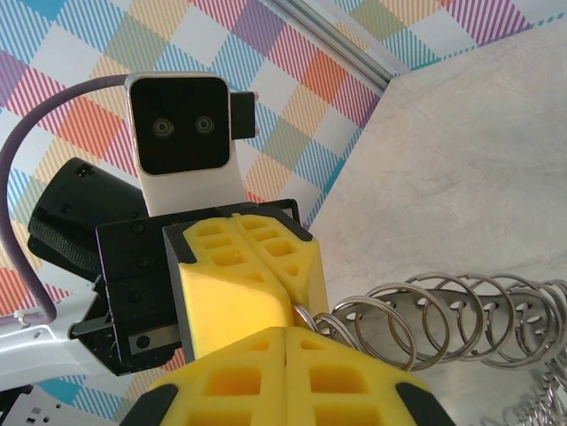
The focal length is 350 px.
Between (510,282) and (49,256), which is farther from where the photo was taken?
(510,282)

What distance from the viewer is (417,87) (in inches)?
25.40

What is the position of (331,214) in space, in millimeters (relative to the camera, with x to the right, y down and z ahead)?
(104, 0, 692)

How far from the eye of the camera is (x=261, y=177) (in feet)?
2.51

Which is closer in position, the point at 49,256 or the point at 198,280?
the point at 198,280

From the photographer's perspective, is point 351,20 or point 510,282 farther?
point 351,20

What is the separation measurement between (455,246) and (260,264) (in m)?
0.36

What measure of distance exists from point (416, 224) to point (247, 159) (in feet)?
1.31

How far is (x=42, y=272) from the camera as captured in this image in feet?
2.10

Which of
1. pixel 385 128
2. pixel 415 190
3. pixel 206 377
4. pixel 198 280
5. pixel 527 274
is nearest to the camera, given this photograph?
pixel 206 377

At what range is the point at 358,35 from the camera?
72.4 cm

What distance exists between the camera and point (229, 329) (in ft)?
0.33

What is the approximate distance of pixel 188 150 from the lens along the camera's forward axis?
0.16 metres

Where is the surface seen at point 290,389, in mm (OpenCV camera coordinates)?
(2, 31, 62)

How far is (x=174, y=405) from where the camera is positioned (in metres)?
0.06

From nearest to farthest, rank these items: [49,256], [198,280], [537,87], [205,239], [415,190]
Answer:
[198,280] < [205,239] < [49,256] < [537,87] < [415,190]

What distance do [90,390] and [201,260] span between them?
0.80 meters

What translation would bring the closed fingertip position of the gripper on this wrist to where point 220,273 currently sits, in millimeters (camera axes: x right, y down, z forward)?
(-19, -18, 10)

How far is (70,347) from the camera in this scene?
0.26 metres

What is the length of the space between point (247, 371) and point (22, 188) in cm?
73.2

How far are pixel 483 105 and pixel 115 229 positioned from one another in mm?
505

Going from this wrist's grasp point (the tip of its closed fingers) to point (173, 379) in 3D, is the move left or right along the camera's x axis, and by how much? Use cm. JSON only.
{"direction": "left", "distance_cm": 2.2}

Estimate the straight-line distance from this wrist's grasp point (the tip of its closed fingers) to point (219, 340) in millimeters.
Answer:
22

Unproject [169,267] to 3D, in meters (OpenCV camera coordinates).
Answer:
(-0.041, 0.020, 0.130)

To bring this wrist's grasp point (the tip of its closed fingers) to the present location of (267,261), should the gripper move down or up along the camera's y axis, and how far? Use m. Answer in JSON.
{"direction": "up", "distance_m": 0.020}

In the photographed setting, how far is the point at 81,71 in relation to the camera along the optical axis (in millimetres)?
633

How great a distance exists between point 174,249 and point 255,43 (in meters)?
0.70
